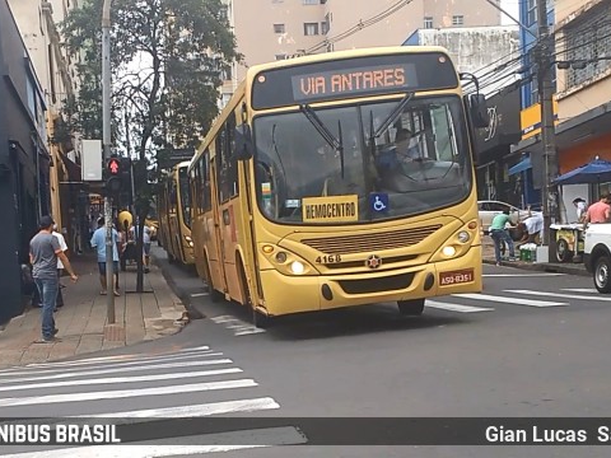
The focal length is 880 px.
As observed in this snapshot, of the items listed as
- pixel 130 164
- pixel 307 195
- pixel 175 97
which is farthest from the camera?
pixel 175 97

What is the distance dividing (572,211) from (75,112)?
17445 millimetres

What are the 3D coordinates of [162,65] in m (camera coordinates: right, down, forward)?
(-4.65, -5.32, 28.92)

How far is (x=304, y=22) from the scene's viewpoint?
7636cm

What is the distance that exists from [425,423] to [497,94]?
110 ft

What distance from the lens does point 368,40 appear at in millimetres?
70684

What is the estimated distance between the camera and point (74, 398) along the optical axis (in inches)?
320

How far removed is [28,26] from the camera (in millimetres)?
29696

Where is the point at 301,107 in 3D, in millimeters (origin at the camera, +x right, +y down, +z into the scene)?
(-57, -1576, 11477)

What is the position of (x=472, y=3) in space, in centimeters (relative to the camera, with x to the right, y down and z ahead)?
(1332, -1798, 6997)

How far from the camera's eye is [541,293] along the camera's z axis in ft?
53.4

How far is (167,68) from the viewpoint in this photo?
2871cm

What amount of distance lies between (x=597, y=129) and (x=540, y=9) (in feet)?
19.6

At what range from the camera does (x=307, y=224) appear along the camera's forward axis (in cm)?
1126

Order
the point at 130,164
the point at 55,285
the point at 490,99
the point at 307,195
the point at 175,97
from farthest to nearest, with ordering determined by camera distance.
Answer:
the point at 490,99 > the point at 175,97 > the point at 130,164 > the point at 55,285 > the point at 307,195

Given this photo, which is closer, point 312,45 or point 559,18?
point 559,18

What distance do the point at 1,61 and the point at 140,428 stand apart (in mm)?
14267

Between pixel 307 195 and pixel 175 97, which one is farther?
pixel 175 97

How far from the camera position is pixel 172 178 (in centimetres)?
3028

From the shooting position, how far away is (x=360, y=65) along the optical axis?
1165cm

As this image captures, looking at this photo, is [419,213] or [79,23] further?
[79,23]

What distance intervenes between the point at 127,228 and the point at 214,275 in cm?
1250

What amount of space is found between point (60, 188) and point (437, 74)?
27221mm
